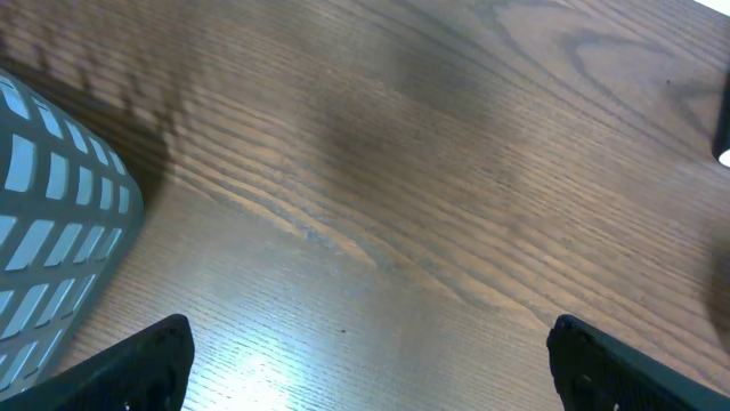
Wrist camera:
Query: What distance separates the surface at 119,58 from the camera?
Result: 29.3 centimetres
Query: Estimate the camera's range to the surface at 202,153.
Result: 29.1 centimetres
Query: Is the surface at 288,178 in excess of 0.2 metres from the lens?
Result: Yes
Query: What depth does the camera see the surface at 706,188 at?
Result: 33.3 centimetres
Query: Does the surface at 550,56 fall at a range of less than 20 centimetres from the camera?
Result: No
